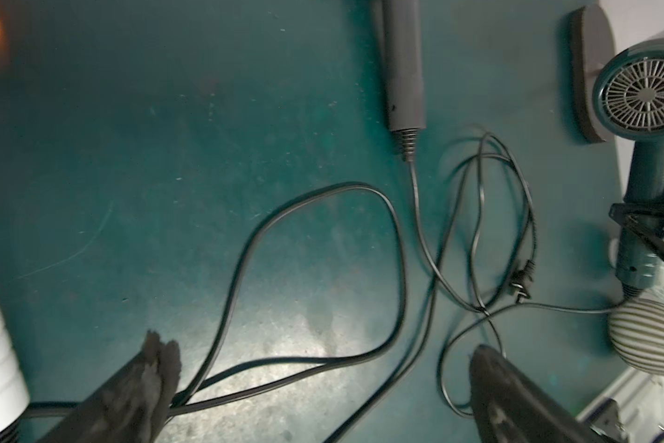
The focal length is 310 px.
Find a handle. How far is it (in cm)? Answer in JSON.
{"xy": [405, 106], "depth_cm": 28.3}
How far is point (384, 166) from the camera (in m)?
0.305
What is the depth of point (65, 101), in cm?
19.0
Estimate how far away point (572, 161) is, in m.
0.485
